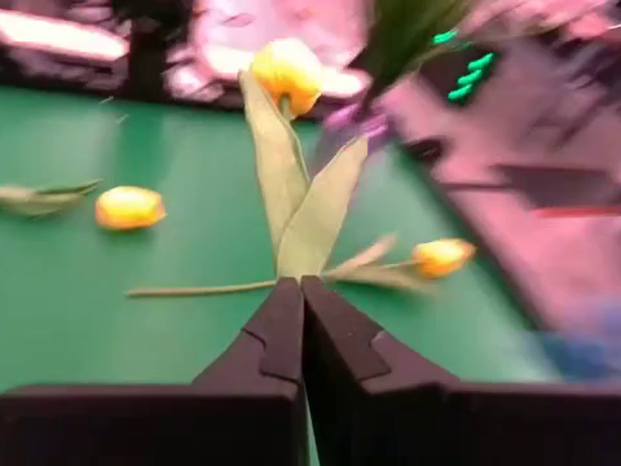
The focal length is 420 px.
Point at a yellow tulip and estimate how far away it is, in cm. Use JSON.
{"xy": [128, 206], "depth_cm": 34.4}
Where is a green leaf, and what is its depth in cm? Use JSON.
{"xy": [312, 231], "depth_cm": 14.5}
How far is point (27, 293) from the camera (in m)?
0.297
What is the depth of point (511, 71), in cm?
302.6
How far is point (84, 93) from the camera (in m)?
0.482
